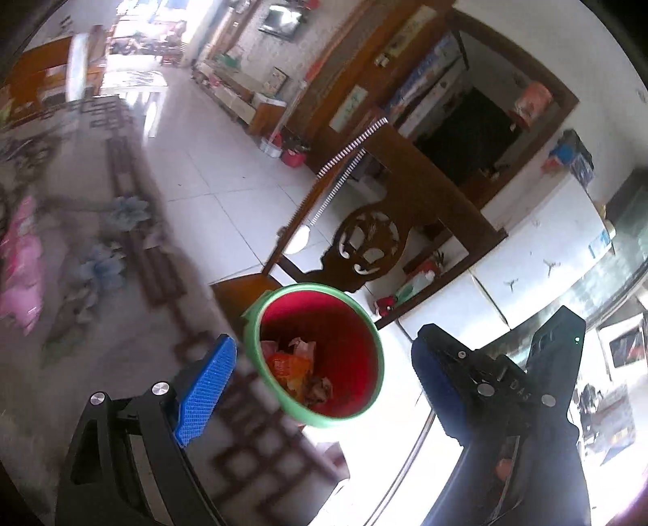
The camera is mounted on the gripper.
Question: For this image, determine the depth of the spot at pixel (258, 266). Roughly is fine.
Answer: approximately 50in

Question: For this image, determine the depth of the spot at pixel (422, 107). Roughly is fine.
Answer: approximately 91in

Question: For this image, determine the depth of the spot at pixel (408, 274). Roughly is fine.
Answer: approximately 77in

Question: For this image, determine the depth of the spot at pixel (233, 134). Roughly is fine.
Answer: approximately 80in

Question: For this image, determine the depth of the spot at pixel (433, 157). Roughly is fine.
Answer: approximately 123in

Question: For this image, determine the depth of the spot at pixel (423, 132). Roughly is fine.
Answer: approximately 113in

